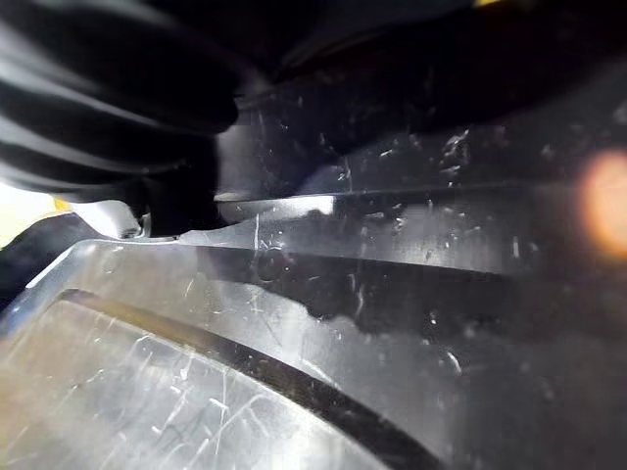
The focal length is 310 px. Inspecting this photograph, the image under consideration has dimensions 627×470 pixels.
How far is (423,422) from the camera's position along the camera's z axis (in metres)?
0.069

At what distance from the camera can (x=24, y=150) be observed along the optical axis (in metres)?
0.066

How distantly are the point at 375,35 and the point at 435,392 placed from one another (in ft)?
0.280

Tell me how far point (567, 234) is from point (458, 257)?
24mm

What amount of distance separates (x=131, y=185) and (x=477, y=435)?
0.115 metres

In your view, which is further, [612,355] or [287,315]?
[287,315]

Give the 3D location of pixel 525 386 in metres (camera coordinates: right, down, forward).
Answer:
(0.047, 0.028, 0.064)

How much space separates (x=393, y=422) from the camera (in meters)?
0.072

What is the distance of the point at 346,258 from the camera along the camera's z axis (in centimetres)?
9.9

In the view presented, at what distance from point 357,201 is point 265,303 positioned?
0.047 meters

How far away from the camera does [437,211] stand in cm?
9.1

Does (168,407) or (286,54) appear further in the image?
(168,407)

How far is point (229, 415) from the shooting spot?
0.295 ft

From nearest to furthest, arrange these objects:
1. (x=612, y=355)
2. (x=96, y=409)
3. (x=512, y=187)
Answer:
(x=612, y=355)
(x=512, y=187)
(x=96, y=409)

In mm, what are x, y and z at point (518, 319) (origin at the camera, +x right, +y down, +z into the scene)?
(50, 16, 70)

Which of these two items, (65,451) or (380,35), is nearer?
(380,35)

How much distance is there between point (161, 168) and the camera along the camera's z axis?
0.267 feet

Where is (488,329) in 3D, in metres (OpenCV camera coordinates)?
(0.044, 0.018, 0.072)

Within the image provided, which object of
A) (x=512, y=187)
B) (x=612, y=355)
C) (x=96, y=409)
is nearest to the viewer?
(x=612, y=355)

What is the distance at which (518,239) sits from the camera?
7.8 centimetres

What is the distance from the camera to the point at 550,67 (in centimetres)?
7.5

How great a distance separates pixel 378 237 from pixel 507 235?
33 mm
